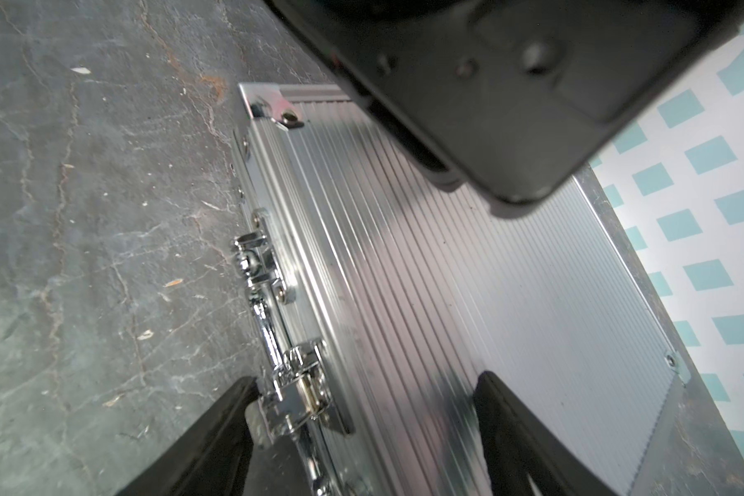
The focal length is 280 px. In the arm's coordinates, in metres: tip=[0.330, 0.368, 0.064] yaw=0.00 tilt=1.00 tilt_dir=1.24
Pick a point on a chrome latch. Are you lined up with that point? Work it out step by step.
Chrome latch: at (299, 398)
Spot straight below the gripper: (364, 398)
Offset right in the picture ≈ -0.022 m
Offset up in the picture ≈ 0.000 m
Picture right, in the arm's axes = (cos(yaw), sin(yaw)) = (cos(0.00), sin(0.00)) = (1.000, 0.000)
Picture up, in the arm's axes = (-sin(yaw), cos(yaw)) = (0.000, 1.000)
Move = offset right × picture right + offset up × picture up = -0.022 × (1.000, 0.000) + 0.000 × (0.000, 1.000) = (-0.022, 0.000) m
Goal = tip + move = (0.330, 0.368) + (-0.022, 0.000) = (0.308, 0.368) m
Length of the move = √((-0.022)² + 0.000²) = 0.022 m
Lined up (within 0.02 m)? 0.022 ≥ 0.02, so no
